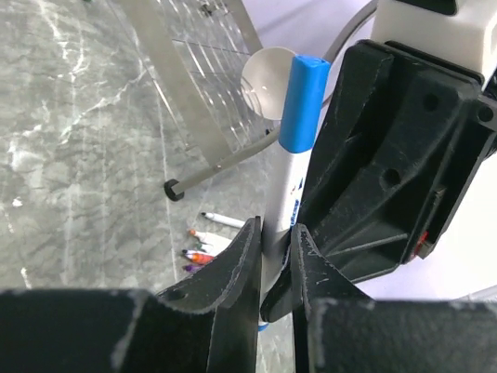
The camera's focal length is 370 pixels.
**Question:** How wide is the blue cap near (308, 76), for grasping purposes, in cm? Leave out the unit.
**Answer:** 1.1

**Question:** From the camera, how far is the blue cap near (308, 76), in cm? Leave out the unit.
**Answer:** 10.8

